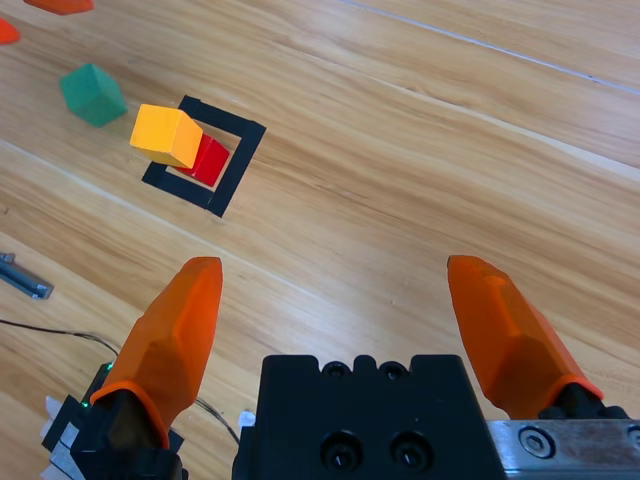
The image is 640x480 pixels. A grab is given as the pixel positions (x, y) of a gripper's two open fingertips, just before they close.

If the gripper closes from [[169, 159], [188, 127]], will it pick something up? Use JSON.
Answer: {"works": false, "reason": "too_narrow"}

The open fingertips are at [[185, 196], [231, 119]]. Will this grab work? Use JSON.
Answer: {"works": false, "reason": "slips"}

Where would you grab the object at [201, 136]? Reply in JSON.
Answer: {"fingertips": [[158, 182], [198, 105]]}

